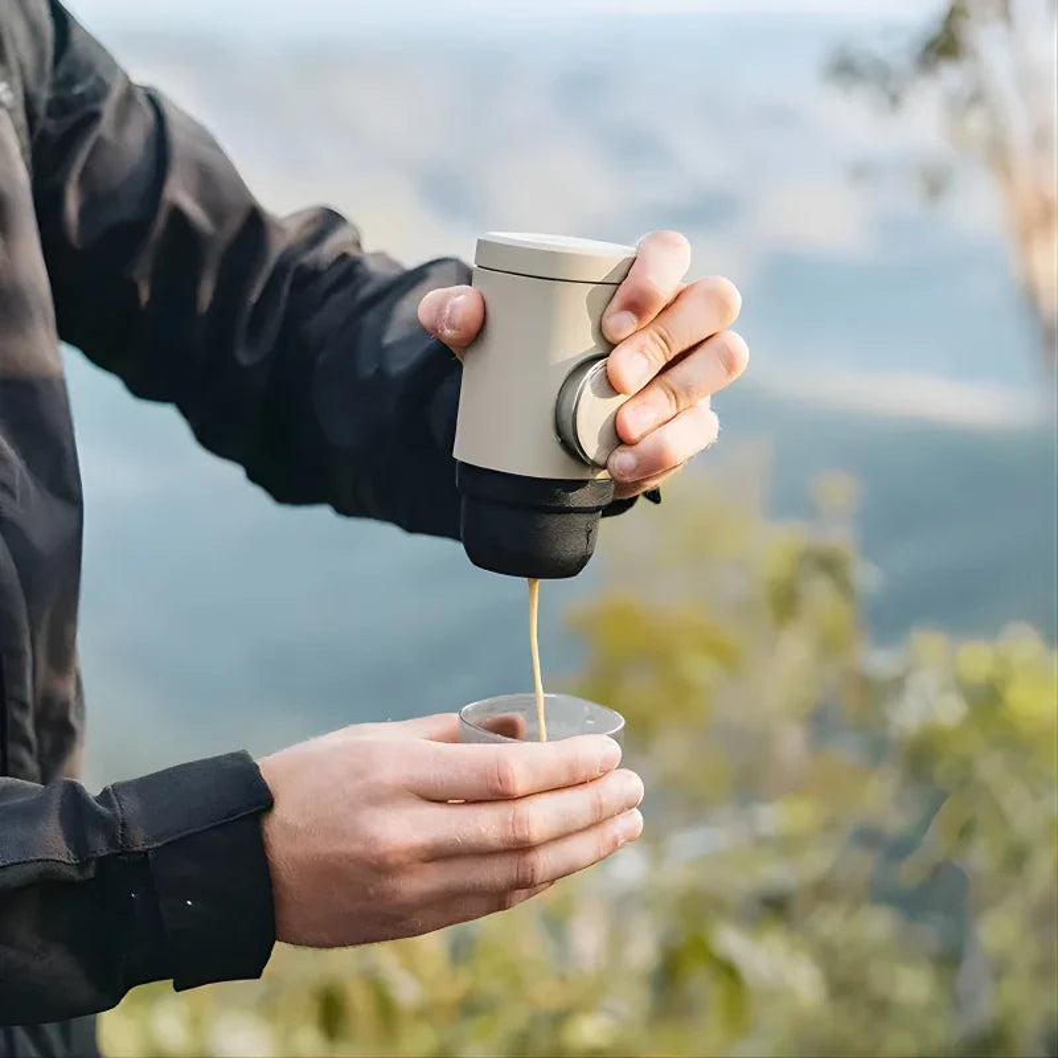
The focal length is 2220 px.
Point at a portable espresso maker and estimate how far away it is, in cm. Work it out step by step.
Position in the image: (538, 404)
Opposite edges: (525, 575), (552, 237)
Size in pixels = sqrt((552 - 525)**2 + (575 - 237)**2) = 339 px
True size ~ 14.8 cm
Distance = focal length * true size / size in pixels = 2220 * 14.8 / 339 = 96.9 cm
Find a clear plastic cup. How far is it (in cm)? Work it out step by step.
Position in the image: (525, 718)
Opposite edges: (459, 720), (623, 718)
Size in pixels = sqrt((623 - 459)**2 + (720 - 718)**2) = 164 px
True size ~ 7.6 cm
Distance = focal length * true size / size in pixels = 2220 * 7.6 / 164 = 102.9 cm
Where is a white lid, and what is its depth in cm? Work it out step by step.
Position in the image: (554, 257)
Opposite edges: (478, 250), (631, 263)
Size in pixels = sqrt((631 - 478)**2 + (263 - 250)**2) = 154 px
True size ~ 6.6 cm
Distance = focal length * true size / size in pixels = 2220 * 6.6 / 154 = 95.1 cm
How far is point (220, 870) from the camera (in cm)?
94.4
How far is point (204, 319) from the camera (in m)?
1.257
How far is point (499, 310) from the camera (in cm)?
97.1
